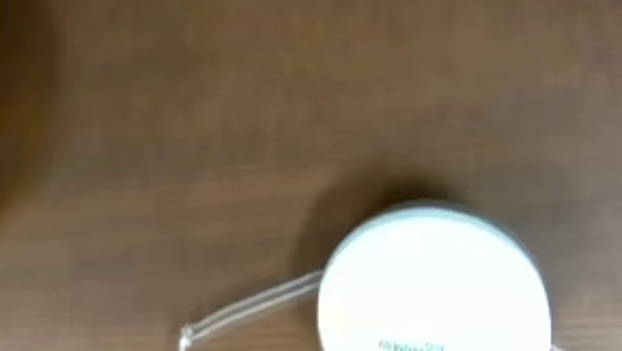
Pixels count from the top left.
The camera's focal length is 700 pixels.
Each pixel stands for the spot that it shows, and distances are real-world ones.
What's the as-the-crow-flies distance from point [326, 91] to point [362, 65]? Tell me briefly.
Somewhere around 1.0 cm.
From this vantage point, how far off is point [326, 91]? Answer in a sentence.
I'd estimate 16.7 cm.
I'd like the distance from the camera to point [362, 65]. Answer in a sentence.
It's roughly 16.7 cm from the lens.
Tell me how far into the scene point [244, 151] sits, measured from the camera. Tell me briefly.
Maybe 16.9 cm.
